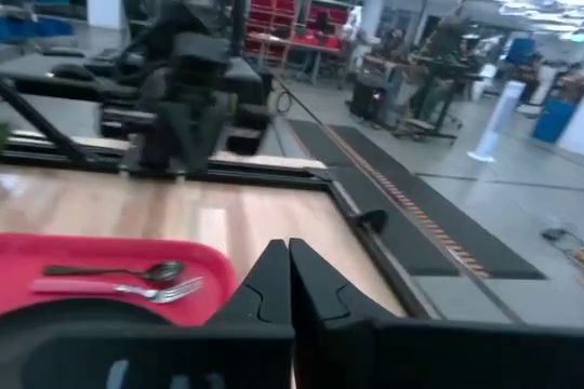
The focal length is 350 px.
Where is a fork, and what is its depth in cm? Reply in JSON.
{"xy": [45, 285], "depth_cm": 40.2}
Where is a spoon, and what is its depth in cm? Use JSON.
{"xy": [163, 271], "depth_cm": 44.0}
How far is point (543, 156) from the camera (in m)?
4.641
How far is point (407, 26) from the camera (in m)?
4.629
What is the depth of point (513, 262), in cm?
222.8
